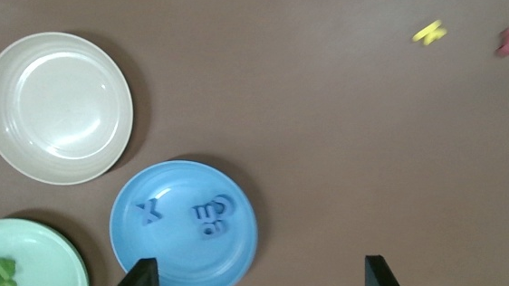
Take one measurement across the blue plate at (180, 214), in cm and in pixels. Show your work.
True span ≈ 20.1 cm
Edge pixels: (124, 186), (244, 273)
Apparent span = √((244 − 124)² + (273 − 186)²) = 148 px
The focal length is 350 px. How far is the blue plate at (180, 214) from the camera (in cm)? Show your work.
Depth = focal length × true span / apparent span = 350 × 20.1 / 148 = 47.5 cm
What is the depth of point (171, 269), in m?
0.496
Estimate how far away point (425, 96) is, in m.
0.469
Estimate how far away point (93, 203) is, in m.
0.496
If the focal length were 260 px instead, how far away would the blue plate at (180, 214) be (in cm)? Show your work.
Depth = focal length × true span / apparent span = 260 × 20.1 / 148 = 35.3 cm
